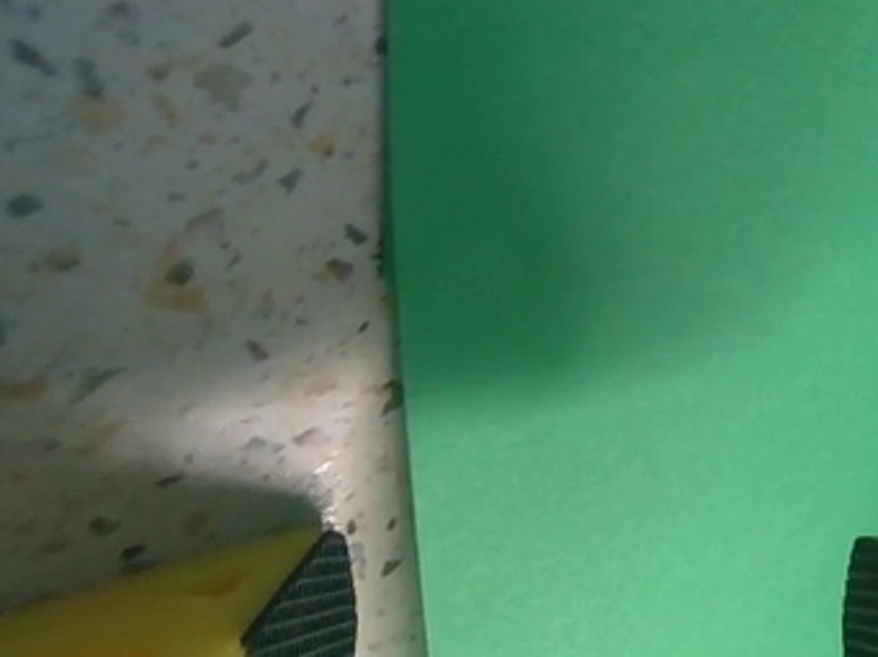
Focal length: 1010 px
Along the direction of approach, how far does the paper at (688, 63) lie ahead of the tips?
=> Ignoring sideways offset, the paper at (688, 63) is ahead of the fingertips along the gripper's axis by 0.026 meters.
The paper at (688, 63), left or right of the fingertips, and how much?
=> The left-right offset of the paper at (688, 63) with respect to the end effector is 0.008 meters to the right.
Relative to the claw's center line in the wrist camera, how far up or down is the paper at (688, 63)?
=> To bring the jaws onto the paper at (688, 63) vertically in the wrist view, the gripper should travel 0.041 meters up.
